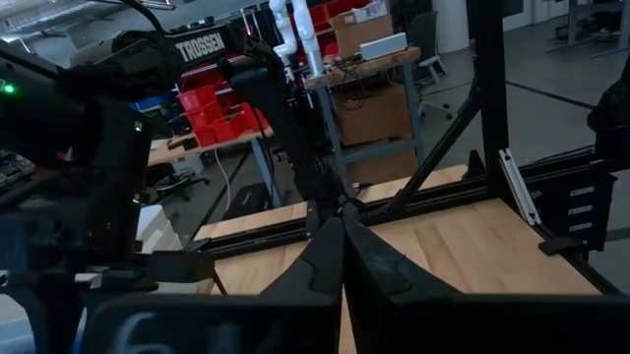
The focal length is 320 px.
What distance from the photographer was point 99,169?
0.755 feet

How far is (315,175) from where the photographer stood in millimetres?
638

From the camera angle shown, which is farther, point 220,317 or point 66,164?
point 66,164

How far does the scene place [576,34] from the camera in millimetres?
4904

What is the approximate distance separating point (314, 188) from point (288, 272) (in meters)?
0.590

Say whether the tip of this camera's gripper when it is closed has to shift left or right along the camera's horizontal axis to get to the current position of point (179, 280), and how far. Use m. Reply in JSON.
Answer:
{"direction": "left", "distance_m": 0.107}

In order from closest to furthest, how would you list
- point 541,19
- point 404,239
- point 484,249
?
point 484,249 → point 404,239 → point 541,19

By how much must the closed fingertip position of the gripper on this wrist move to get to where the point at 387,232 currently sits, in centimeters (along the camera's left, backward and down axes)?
(-13.7, -56.0, 9.2)

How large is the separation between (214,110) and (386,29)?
1358 mm

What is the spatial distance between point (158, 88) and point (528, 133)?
3.259m

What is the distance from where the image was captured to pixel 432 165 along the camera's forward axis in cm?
64.0

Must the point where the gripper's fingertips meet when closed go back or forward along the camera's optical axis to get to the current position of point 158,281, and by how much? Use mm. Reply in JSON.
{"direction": "forward", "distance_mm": 116}

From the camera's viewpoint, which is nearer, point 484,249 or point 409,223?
point 484,249

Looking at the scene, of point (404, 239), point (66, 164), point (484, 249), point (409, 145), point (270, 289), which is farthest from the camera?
point (409, 145)

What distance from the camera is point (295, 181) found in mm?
646

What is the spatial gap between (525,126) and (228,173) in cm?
316.2

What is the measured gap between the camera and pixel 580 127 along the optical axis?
2.651m

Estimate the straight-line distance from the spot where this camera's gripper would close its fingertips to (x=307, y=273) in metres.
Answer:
0.045

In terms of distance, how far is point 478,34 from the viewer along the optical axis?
0.538 m

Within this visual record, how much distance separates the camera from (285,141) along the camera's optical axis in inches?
23.18

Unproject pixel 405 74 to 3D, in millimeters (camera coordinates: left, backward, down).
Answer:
(-602, -2177, -724)

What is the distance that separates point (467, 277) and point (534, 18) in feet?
22.516

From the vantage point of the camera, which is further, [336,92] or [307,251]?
[336,92]

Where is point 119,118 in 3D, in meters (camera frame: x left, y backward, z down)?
(0.152, -0.244, -0.047)

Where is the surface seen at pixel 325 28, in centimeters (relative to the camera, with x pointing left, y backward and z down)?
(-7.2, -278.5, -133.4)

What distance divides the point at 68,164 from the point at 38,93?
0.163ft

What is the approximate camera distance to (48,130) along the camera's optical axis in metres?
0.212
